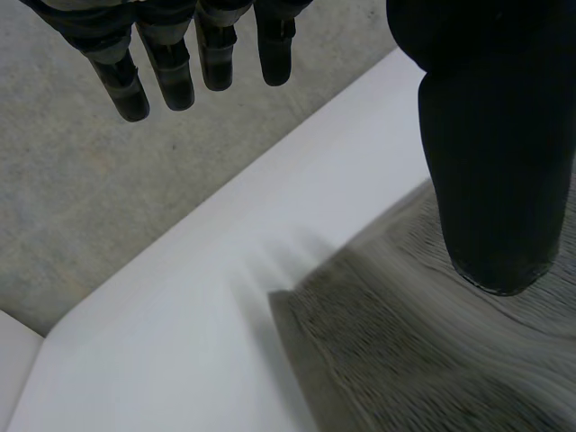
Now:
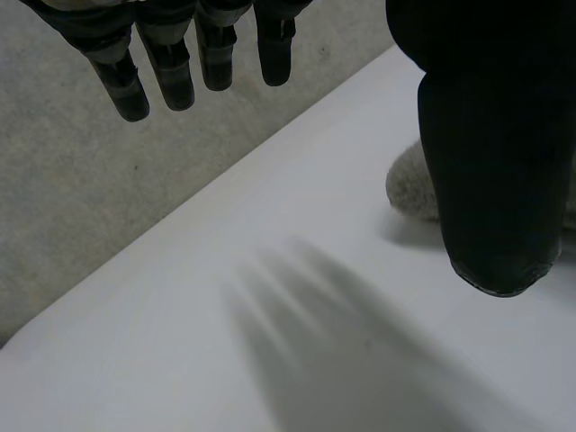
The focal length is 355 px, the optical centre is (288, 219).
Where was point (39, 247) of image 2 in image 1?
[77, 233]
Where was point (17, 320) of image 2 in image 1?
[58, 309]
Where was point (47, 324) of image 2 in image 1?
[89, 314]
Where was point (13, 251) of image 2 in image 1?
[51, 238]
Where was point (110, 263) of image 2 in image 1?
[149, 249]
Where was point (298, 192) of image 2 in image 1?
[366, 168]
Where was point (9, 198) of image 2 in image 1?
[45, 182]
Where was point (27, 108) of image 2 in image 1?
[60, 84]
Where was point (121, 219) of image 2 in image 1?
[159, 203]
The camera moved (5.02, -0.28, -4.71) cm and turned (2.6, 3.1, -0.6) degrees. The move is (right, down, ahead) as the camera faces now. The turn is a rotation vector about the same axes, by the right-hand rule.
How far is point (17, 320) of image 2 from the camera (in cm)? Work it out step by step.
In image 1: (58, 309)
Lens distortion: small
With the camera's turn undone = (58, 309) rotated by (-2.6, -3.1, 0.6) degrees = (25, 328)
Disparity in x = 25 − 17 = 8 px, too small to triangulate
Depth by eye ≈ 59.0 cm
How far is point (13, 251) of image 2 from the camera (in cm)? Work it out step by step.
In image 1: (51, 238)
Lens distortion: small
With the camera's turn undone = (51, 238) rotated by (-2.6, -3.1, 0.6) degrees = (21, 253)
Disparity in x = 21 − 13 = 8 px, too small to triangulate
Depth by eye ≈ 56.3 cm
